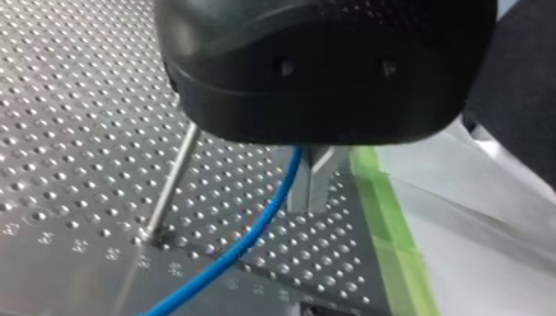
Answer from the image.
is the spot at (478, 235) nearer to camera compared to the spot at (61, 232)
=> No.
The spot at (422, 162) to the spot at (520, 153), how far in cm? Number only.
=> 30.0
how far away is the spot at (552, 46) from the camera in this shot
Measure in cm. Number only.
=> 76.5
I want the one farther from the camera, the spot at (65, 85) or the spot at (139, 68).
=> spot at (139, 68)
